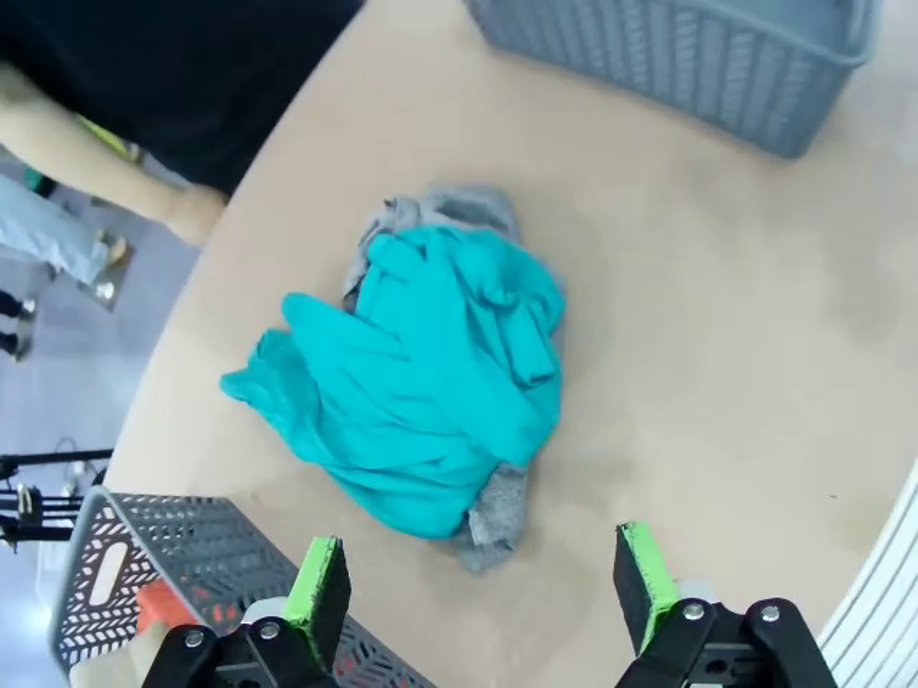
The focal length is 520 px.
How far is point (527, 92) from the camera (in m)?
0.365
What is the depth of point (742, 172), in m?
0.311
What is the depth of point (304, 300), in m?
0.346
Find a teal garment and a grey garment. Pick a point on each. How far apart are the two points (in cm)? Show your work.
Teal garment: at (418, 373), depth ≈ 29.0 cm
Grey garment: at (495, 513), depth ≈ 30.7 cm
Offset in the image plane ≈ 9.7 cm
Depth offset = 30.7 − 29.0 = 1.7 cm
Straight-line distance = √(offset in the image plane² + depth offset²) = √(9.7² + 1.7²) = 9.8 cm
